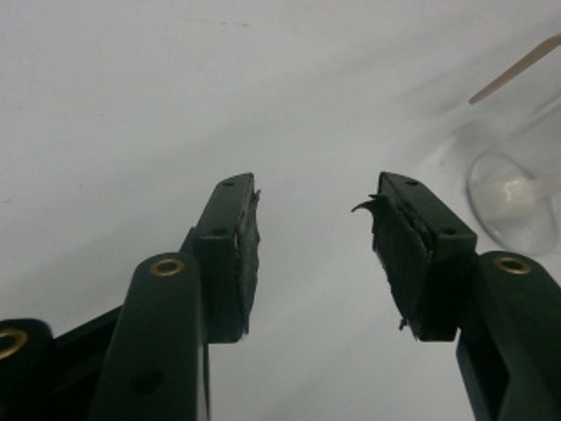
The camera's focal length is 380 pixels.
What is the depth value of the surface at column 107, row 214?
17.7 cm.
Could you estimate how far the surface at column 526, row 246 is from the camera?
23.8 cm.
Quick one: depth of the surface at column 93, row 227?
17.3 cm.
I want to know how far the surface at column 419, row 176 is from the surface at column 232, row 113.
12.2 cm.
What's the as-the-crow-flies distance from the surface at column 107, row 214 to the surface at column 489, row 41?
32.8 cm.
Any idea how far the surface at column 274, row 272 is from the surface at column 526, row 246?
16.8 cm.
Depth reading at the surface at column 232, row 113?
21.7 cm.
